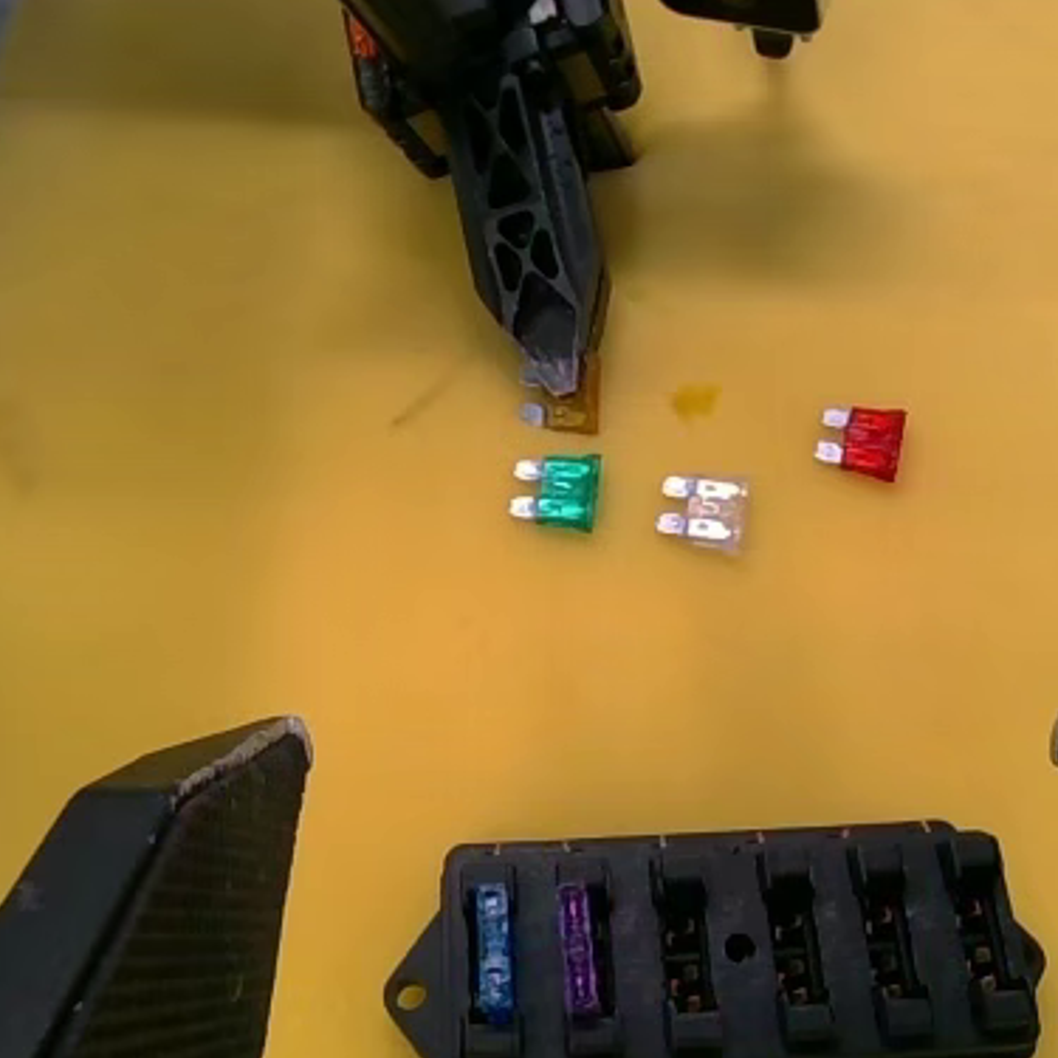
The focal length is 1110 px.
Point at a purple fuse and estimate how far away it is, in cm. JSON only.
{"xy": [571, 895], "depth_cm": 16.9}
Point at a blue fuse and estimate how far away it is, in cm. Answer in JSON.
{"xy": [495, 1000], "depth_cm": 16.0}
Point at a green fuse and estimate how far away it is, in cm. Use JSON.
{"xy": [565, 481], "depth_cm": 23.6}
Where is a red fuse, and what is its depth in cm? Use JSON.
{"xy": [873, 430], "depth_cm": 24.8}
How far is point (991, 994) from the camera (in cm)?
16.5
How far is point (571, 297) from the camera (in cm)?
24.4
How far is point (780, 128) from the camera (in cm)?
29.9
